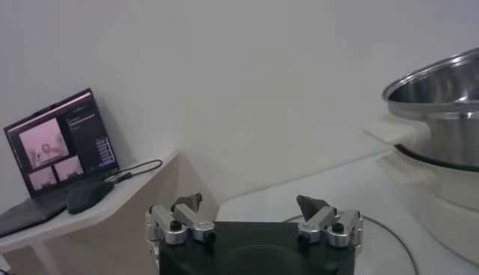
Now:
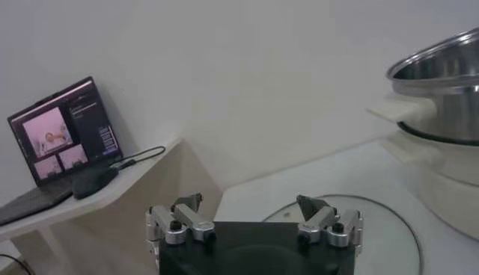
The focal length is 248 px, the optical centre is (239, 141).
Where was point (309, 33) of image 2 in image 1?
[306, 50]
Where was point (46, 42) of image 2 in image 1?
[46, 54]
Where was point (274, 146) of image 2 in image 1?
[271, 160]
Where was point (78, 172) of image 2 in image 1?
[73, 184]
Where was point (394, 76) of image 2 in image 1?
[389, 97]
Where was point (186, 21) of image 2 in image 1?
[186, 36]
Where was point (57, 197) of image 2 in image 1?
[50, 211]
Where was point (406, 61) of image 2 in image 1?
[401, 82]
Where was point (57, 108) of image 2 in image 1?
[54, 119]
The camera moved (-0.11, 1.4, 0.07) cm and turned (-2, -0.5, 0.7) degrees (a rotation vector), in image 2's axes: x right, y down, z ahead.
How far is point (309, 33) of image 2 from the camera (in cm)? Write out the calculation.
In image 1: (306, 50)
Lens distortion: small
With the camera's turn undone = (306, 50) rotated by (2, 0.5, -0.7) degrees = (308, 39)
Parallax in y = 39 - 33 = 6 px, too small to triangulate
Depth ~ 59.1 cm
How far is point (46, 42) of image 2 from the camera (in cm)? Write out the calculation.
In image 1: (46, 54)
Lens distortion: small
With the camera's turn undone = (46, 54) rotated by (2, 0.5, -0.7) degrees = (46, 47)
Parallax in y = 47 - 42 = 5 px, too small to triangulate
Depth ~ 71.3 cm
